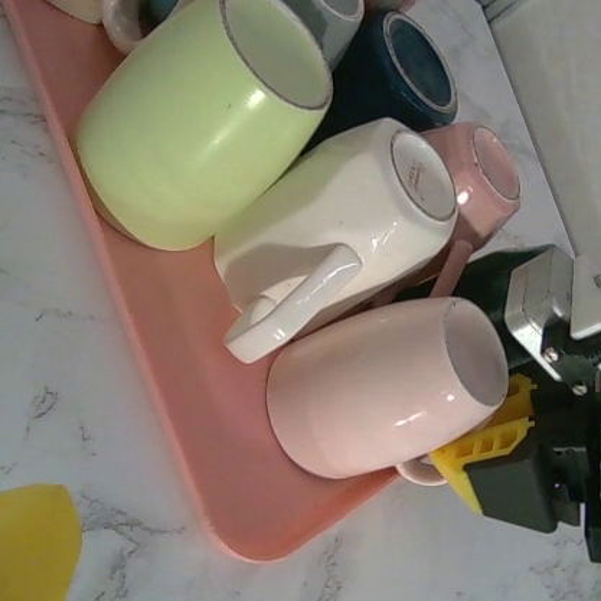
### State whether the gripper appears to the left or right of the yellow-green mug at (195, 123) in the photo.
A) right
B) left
A) right

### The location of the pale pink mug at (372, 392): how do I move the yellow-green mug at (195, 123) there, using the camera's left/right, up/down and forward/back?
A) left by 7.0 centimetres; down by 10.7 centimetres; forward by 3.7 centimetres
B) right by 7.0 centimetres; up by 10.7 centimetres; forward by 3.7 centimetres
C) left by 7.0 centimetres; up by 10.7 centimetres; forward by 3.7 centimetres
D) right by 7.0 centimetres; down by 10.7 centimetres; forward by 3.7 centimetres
D) right by 7.0 centimetres; down by 10.7 centimetres; forward by 3.7 centimetres

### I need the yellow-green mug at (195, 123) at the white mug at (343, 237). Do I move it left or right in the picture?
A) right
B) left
A) right

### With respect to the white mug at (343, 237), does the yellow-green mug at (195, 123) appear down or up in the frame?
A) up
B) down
A) up

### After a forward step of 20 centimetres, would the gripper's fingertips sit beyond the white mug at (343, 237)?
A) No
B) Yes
B) Yes

